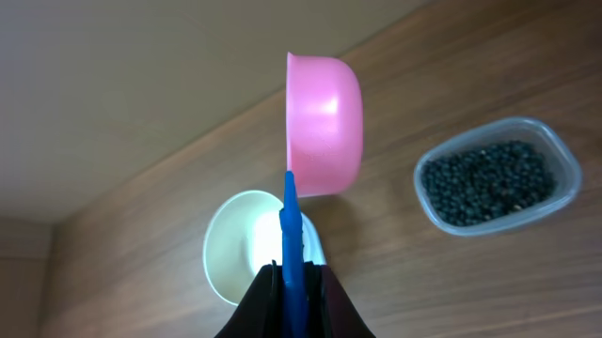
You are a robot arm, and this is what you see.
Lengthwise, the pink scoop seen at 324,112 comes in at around 6.5 centimeters.
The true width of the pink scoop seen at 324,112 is 3.4 centimeters.
